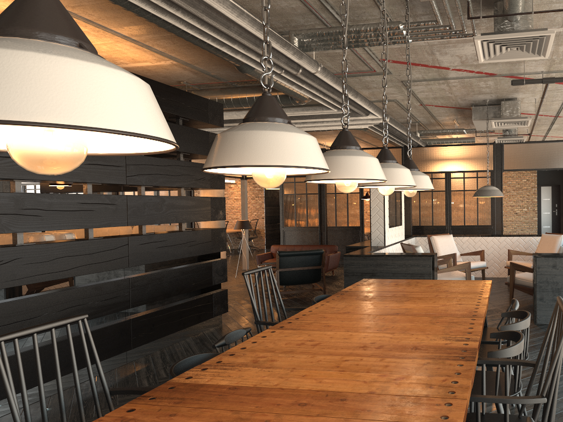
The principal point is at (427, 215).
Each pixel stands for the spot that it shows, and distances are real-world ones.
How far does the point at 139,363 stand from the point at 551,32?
4.64 metres

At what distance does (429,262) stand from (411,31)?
2.83m

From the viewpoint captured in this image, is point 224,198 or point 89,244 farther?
point 224,198

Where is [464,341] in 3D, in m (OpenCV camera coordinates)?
(0.19, 0.61, 2.20)

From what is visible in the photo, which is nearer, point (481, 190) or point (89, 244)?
point (89, 244)

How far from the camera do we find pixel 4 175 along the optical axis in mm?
3215

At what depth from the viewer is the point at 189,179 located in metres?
5.09

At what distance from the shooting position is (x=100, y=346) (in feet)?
13.0

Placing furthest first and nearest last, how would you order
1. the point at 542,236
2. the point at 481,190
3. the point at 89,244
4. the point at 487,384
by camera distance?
the point at 542,236, the point at 481,190, the point at 89,244, the point at 487,384

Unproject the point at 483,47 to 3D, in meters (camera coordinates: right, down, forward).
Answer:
(0.46, -1.38, 3.74)

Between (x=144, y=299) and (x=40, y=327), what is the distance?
309 cm

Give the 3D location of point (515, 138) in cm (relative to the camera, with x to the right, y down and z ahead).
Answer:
(176, -152, 905)

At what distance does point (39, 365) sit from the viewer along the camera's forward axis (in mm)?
1665

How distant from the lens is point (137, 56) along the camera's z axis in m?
4.92

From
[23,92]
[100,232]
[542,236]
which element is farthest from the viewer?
[542,236]

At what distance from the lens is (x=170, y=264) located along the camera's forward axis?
486cm

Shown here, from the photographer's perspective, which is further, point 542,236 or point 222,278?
point 542,236

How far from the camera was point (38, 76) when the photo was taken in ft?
1.92

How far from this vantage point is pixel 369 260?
5806 millimetres

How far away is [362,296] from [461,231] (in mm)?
7661

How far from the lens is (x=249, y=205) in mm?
15863

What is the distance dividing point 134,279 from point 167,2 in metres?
2.69

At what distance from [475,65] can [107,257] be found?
168 inches
